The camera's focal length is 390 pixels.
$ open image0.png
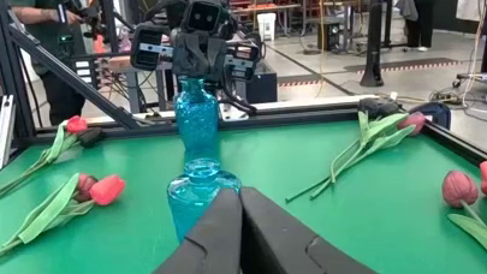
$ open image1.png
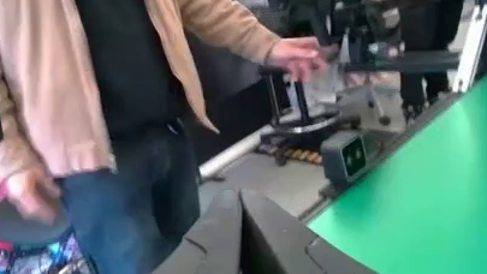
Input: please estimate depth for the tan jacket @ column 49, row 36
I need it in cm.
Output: 54cm
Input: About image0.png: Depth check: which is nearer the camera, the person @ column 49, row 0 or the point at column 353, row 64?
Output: the person @ column 49, row 0
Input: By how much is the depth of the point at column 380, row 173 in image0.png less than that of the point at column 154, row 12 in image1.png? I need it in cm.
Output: 12cm
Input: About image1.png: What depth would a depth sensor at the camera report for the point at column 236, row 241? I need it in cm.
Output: 7cm
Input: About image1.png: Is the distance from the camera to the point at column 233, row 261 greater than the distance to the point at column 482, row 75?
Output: nope
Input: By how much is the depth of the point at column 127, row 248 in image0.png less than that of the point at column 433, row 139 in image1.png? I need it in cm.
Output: 13cm
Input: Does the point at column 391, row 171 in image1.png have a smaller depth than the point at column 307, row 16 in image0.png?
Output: yep
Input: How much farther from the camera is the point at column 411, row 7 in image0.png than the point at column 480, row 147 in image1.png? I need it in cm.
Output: 495cm
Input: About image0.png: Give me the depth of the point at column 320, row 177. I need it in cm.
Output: 54cm
